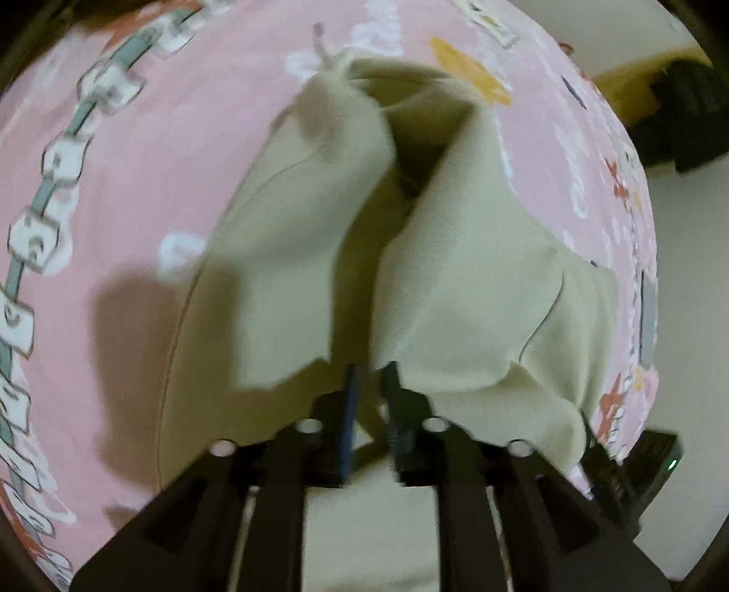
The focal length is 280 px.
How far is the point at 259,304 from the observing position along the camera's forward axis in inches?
5.00

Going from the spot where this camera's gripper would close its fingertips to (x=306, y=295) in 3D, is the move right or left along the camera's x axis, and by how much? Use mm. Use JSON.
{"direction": "left", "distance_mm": 30}

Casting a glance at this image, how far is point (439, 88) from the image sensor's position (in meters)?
0.100

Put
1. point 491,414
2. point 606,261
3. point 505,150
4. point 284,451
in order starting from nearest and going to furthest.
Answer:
1. point 284,451
2. point 491,414
3. point 505,150
4. point 606,261

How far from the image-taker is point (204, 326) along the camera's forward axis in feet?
0.377

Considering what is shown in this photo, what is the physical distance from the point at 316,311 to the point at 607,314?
0.901 ft

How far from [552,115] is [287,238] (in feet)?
1.557

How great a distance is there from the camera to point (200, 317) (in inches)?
4.46

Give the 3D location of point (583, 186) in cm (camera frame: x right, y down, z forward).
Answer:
(35.2, -18.6, 32.6)

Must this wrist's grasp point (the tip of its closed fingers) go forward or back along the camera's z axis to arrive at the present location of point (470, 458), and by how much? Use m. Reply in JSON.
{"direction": "back", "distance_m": 0.070}

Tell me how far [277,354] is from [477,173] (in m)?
0.125

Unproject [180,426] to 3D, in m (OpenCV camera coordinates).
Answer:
(-0.093, 0.062, 0.107)

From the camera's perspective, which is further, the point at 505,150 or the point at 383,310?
the point at 505,150

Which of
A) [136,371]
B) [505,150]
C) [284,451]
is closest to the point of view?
[284,451]

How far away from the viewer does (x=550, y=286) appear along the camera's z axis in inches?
6.81

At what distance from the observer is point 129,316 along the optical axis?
0.112m

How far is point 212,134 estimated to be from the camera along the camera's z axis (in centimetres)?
12.8

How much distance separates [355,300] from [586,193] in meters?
0.442

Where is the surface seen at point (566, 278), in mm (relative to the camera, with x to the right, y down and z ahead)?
(160, -19, 184)

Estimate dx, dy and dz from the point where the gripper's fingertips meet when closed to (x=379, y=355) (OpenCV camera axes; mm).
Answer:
(6, -12, -13)

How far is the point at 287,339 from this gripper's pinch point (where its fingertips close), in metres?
0.043

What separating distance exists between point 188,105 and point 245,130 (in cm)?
5.3

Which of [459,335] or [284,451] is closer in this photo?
[284,451]

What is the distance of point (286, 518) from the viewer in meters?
0.045

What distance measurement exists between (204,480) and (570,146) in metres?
0.557

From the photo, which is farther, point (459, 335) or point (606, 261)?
point (606, 261)

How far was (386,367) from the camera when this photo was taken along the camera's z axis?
0.380ft
